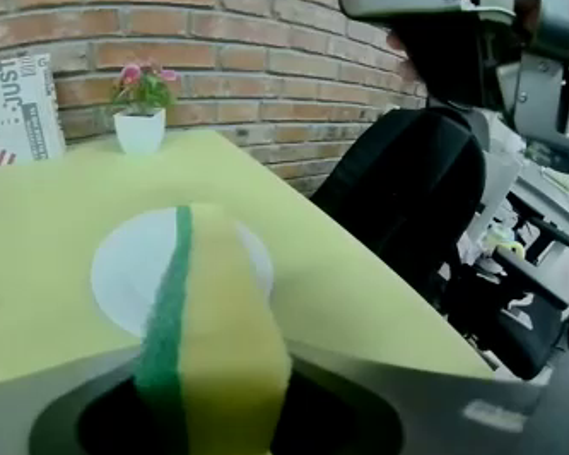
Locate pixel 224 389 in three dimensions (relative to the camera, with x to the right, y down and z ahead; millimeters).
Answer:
(-15, 48, 68)

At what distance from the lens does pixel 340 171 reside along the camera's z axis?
0.597 metres

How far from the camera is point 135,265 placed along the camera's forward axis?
0.191 m

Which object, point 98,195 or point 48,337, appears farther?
point 98,195

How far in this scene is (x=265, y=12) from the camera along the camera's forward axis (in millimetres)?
455

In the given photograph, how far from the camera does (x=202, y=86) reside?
46.8 centimetres

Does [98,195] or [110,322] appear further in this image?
[98,195]

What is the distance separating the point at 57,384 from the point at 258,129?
25.19 inches

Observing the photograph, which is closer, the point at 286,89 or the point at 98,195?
the point at 98,195

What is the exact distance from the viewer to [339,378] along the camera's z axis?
0.261 feet

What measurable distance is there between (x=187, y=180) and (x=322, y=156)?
1.914 feet

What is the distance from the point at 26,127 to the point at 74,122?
9.6cm

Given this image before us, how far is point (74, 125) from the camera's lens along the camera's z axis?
0.343 meters

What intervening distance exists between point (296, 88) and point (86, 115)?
0.494 metres

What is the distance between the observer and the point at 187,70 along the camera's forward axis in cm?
42.8

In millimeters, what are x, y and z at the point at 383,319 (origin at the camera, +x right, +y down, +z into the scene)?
(88, 78, 225)

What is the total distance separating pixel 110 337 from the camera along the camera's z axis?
14.5cm
